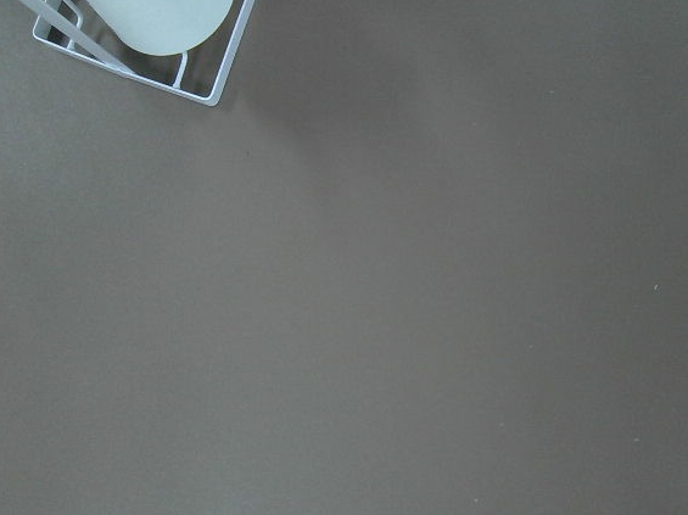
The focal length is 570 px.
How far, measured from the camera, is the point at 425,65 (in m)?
0.38

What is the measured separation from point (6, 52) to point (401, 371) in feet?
1.16

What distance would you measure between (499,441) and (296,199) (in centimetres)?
21.3

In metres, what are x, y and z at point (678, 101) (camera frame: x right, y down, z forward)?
(0.223, -0.104, 0.371)

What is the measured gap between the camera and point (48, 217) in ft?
1.31

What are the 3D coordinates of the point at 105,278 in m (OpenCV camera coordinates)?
(-0.165, 0.014, 0.396)

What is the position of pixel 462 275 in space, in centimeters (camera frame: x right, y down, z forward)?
(8.0, 1.2, 37.9)

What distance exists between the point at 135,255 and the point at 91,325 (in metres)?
0.06

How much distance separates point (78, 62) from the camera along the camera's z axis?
1.314 feet

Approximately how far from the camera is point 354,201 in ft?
1.26

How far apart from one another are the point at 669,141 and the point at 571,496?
24.5 cm

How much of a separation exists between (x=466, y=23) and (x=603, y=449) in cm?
30.0

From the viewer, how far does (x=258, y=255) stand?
389mm

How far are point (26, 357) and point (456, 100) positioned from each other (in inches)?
13.60

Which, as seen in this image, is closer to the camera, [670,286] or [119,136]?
[670,286]

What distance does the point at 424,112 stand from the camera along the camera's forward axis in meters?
0.38

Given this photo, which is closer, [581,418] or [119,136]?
[581,418]

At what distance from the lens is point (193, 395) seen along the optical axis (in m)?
0.39

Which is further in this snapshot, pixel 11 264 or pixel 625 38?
pixel 11 264

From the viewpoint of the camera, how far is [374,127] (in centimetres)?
38.5

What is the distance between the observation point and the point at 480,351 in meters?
0.38
